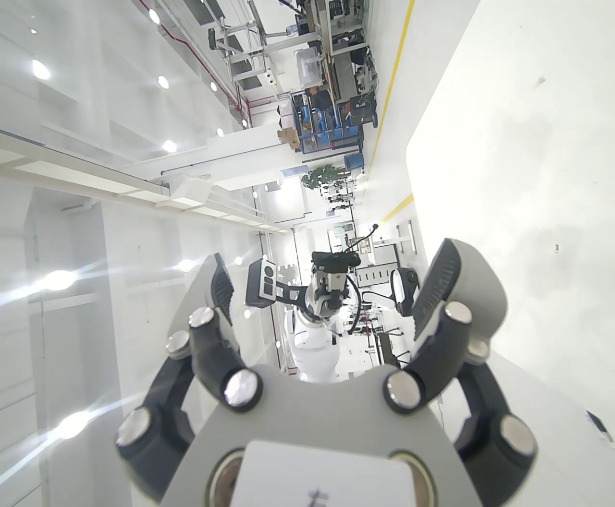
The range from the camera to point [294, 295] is 1.2 ft.
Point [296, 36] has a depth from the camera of 12.6 ft.
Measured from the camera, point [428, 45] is 5.8 ft away.
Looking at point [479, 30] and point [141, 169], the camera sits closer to point [479, 30].
